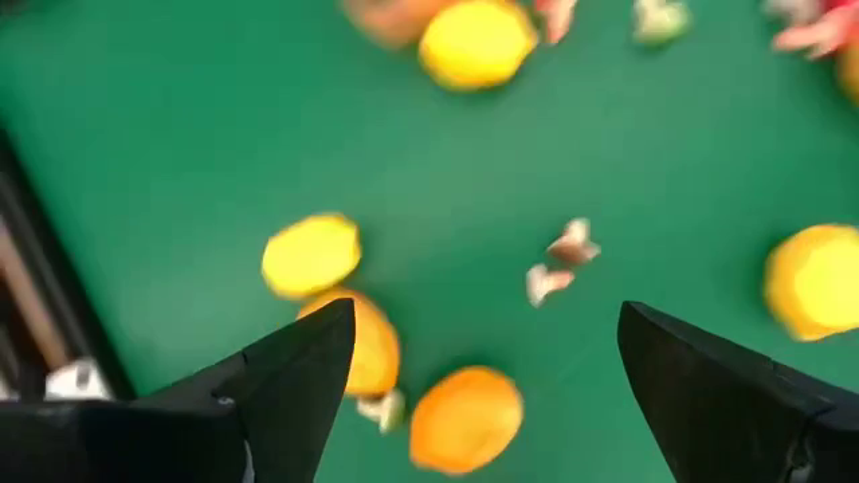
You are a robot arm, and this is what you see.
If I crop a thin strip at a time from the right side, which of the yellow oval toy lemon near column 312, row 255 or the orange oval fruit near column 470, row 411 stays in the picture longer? the yellow oval toy lemon
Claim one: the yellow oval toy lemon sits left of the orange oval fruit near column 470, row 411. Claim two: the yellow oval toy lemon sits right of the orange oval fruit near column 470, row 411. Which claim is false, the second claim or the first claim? the second claim
